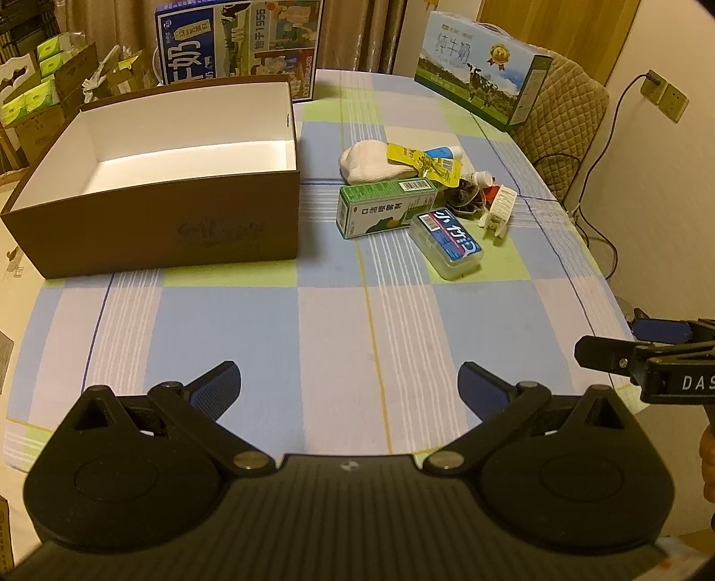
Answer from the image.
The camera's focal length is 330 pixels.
the surface at column 482, row 364 depth value (millimetres) = 313
farther of the surface at column 123, row 161 and the surface at column 448, row 561 = surface at column 123, row 161
the surface at column 170, row 149 camera distance (millimetres) = 452
